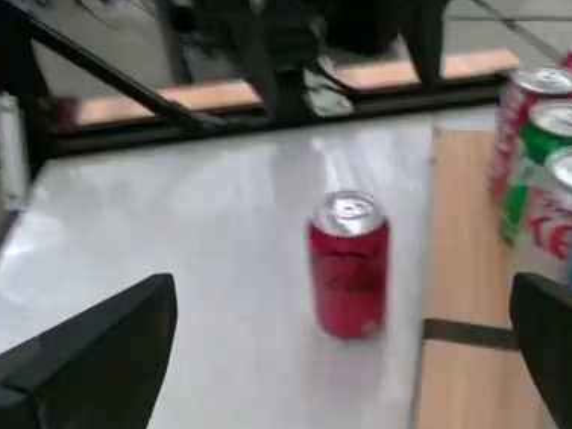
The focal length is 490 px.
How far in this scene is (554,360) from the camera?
0.09 meters

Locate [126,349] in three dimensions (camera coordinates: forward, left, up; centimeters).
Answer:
(8.3, 2.7, -2.3)

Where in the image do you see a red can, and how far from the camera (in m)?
(349, 264), 0.367 m

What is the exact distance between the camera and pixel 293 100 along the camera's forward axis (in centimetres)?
69.5

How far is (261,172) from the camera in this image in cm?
64.9

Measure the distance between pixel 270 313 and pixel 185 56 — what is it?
171.5 cm

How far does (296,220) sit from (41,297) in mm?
281

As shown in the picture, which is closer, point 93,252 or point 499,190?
point 499,190

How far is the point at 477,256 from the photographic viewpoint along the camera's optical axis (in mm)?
432

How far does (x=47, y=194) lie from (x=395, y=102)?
49.6 cm

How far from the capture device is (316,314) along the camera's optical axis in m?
0.44

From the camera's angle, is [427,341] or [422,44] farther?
[427,341]

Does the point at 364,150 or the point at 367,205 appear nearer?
the point at 367,205

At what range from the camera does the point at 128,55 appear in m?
2.86

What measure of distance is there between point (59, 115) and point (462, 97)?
0.59 metres

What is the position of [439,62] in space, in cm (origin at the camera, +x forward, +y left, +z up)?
(28.0, -8.7, 8.6)

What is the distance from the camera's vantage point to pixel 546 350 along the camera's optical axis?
0.303ft

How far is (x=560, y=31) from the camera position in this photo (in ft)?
9.42
